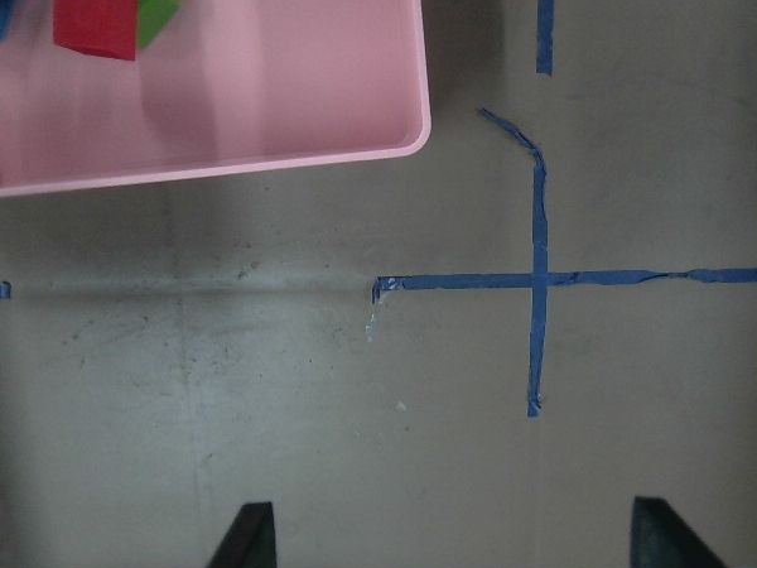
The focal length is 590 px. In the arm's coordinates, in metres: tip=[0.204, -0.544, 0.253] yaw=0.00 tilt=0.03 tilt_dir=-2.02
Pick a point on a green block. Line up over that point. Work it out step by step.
Green block: pixel (153, 20)
Going straight down, the gripper lands at: (428, 333)
Error right in the image ~ -0.165 m
Error up in the image ~ 0.204 m
Image right, in the arm's axes = (cos(yaw), sin(yaw)) = (cos(0.00), sin(0.00)) = (1.000, 0.000)
Image up, in the arm's axes = (-sin(yaw), cos(yaw)) = (0.000, 1.000)
Move = error right * image right + error up * image up = -0.165 * (1.000, 0.000) + 0.204 * (0.000, 1.000) = (-0.165, 0.204) m
Goal = tip + move = (0.204, -0.544) + (-0.165, 0.204) = (0.039, -0.340) m
Distance to move = sqrt((-0.165)**2 + 0.204**2) = 0.262 m
Lined up already (within 0.02 m)? 0.262 >= 0.02, so no
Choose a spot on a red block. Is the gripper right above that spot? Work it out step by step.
Red block: pixel (93, 27)
Going straight down, the gripper lands at: (428, 333)
Error right in the image ~ -0.177 m
Error up in the image ~ 0.186 m
Image right, in the arm's axes = (cos(yaw), sin(yaw)) = (cos(0.00), sin(0.00)) = (1.000, 0.000)
Image up, in the arm's axes = (-sin(yaw), cos(yaw)) = (0.000, 1.000)
Move = error right * image right + error up * image up = -0.177 * (1.000, 0.000) + 0.186 * (0.000, 1.000) = (-0.177, 0.186) m
Goal = tip + move = (0.204, -0.544) + (-0.177, 0.186) = (0.027, -0.358) m
Distance to move = sqrt((-0.177)**2 + 0.186**2) = 0.257 m
Lined up (within 0.02 m)? 0.257 >= 0.02, so no
